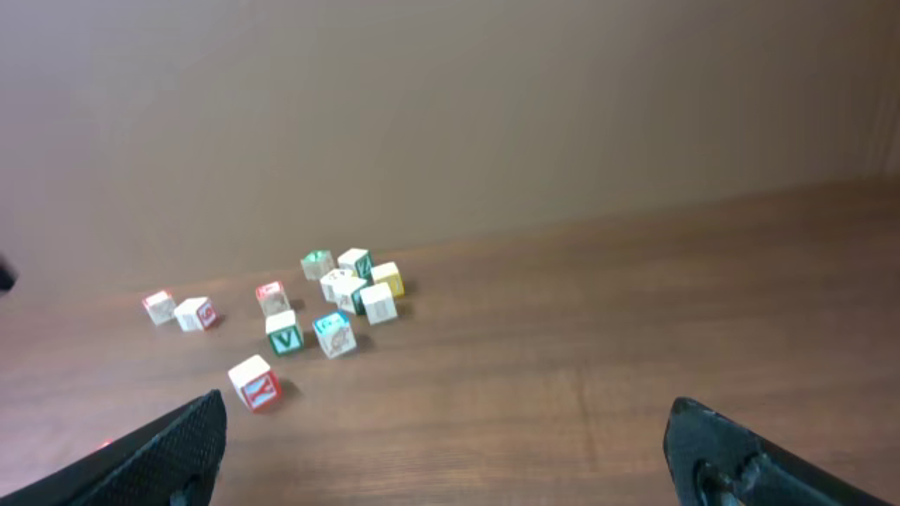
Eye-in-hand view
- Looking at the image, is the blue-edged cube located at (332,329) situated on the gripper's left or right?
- It's left for the blue-edged cube located at (332,329).
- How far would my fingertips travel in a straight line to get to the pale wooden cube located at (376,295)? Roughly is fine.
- 39 cm away.
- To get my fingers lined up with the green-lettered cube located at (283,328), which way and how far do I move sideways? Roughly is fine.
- Roughly 16 cm left for the green-lettered cube located at (283,328).
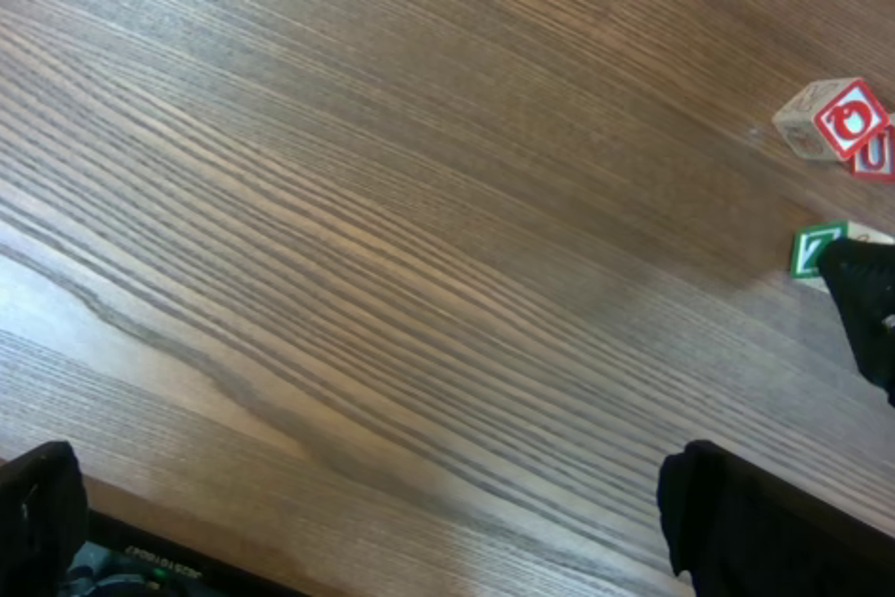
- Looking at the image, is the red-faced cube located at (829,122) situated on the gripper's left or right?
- It's right for the red-faced cube located at (829,122).
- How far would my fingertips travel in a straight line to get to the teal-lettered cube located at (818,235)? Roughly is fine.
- 34 cm away.
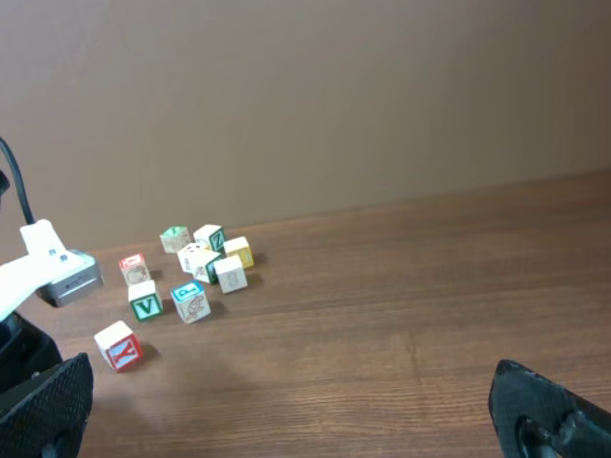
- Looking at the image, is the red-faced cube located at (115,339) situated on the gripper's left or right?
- It's left for the red-faced cube located at (115,339).
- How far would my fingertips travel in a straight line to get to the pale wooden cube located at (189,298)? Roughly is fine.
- 35 cm away.
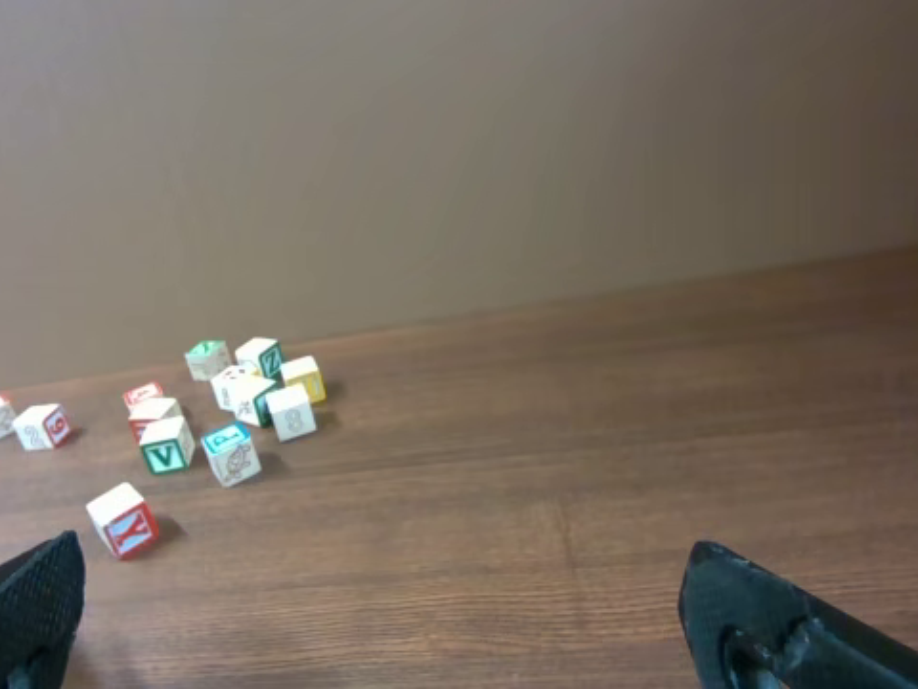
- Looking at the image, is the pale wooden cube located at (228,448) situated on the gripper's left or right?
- It's left for the pale wooden cube located at (228,448).
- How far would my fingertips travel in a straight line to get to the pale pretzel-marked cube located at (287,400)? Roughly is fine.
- 39 cm away.
